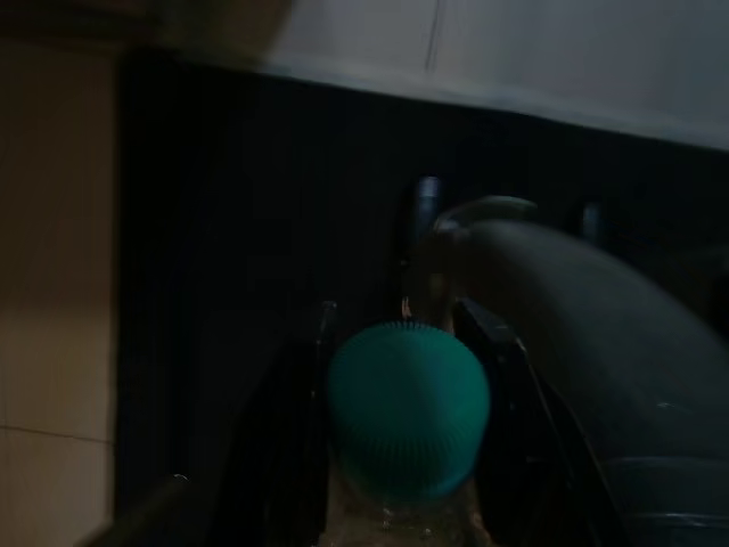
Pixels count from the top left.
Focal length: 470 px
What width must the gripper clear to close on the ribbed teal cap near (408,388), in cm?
2.5 centimeters.

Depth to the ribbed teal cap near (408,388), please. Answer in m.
0.071 meters.

